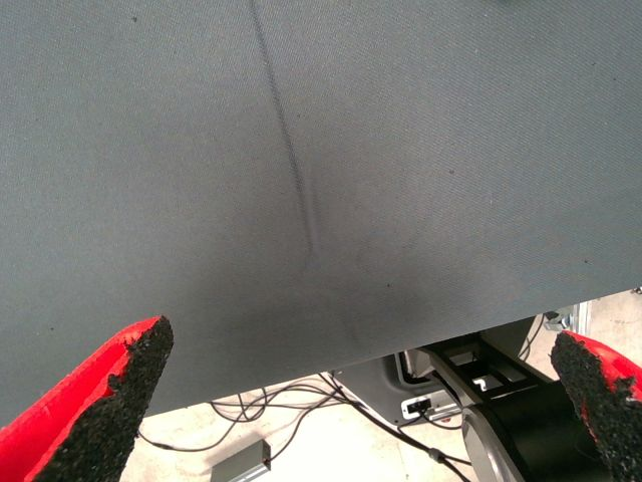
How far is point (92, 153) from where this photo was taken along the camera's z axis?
0.495 feet

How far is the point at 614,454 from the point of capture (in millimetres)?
72

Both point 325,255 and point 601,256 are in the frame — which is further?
point 601,256

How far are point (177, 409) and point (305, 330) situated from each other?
2.91 inches

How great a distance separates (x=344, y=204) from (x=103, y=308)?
0.380 feet

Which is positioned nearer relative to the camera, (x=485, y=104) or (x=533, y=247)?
(x=485, y=104)

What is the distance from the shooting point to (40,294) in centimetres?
16.6

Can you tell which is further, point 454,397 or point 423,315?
point 454,397

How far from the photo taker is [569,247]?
0.636ft

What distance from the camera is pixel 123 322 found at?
17.4 centimetres

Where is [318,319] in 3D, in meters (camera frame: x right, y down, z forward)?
(-0.004, 0.036, 0.186)

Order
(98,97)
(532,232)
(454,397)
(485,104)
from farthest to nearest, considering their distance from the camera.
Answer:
(454,397), (532,232), (485,104), (98,97)

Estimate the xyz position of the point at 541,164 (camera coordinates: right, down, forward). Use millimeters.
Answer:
(99, -37, 179)

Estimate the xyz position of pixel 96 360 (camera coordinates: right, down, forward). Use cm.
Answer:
(-4.5, 2.3, 7.5)

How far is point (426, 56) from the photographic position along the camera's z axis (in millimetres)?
157

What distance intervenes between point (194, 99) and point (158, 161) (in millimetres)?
28

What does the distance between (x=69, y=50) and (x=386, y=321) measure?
6.72 inches

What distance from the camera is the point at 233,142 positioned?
157 mm

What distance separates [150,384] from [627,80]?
22.0cm

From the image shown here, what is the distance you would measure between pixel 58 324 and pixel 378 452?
1.27m

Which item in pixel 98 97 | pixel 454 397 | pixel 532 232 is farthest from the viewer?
pixel 454 397

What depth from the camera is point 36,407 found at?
0.211ft

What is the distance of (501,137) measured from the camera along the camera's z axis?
17.2 cm
